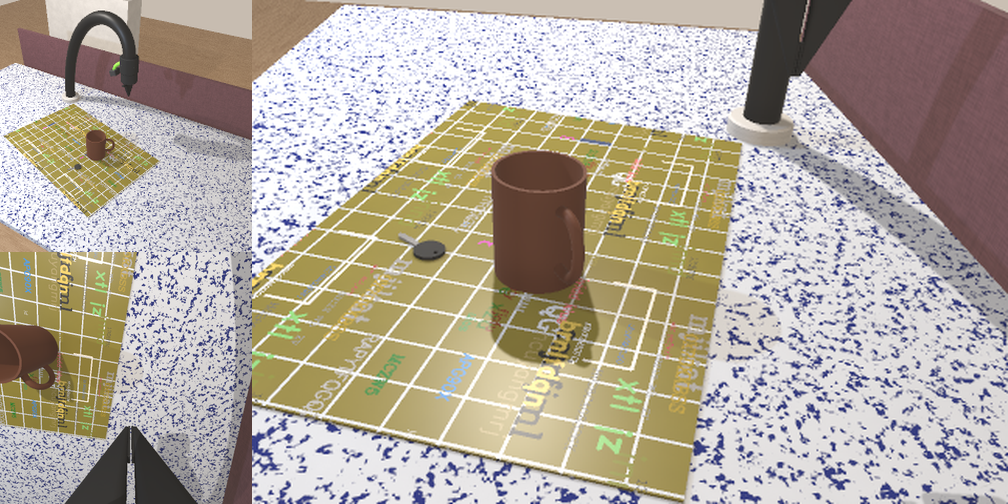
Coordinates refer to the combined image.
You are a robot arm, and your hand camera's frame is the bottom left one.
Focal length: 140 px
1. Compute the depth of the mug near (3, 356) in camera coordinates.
9.5 inches.
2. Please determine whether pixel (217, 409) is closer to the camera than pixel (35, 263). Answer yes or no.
No.
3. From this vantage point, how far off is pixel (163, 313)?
9.9 inches.
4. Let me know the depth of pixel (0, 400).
12.7 inches.
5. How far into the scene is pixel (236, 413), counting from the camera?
12.6 inches.
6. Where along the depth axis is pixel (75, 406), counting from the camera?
12.7 inches.
